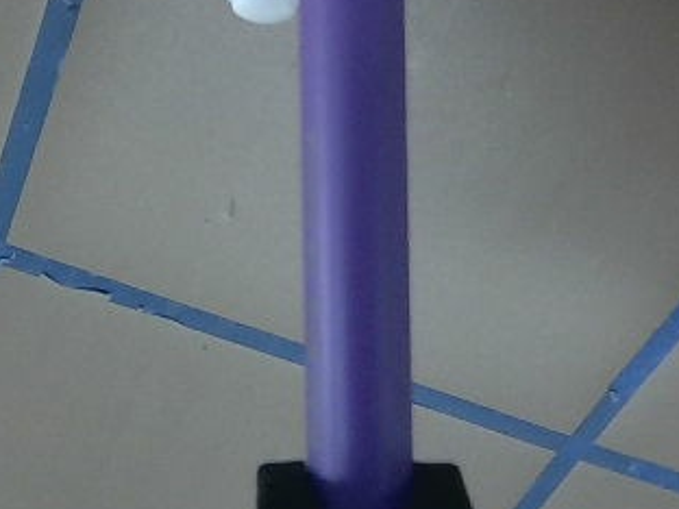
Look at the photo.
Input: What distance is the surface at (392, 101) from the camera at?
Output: 14.3 centimeters
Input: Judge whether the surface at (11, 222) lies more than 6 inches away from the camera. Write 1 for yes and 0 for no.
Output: 1
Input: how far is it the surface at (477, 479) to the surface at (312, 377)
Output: 29.2 centimeters
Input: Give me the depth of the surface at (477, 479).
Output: 42.6 centimeters
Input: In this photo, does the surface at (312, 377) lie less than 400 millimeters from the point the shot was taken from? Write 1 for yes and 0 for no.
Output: 1
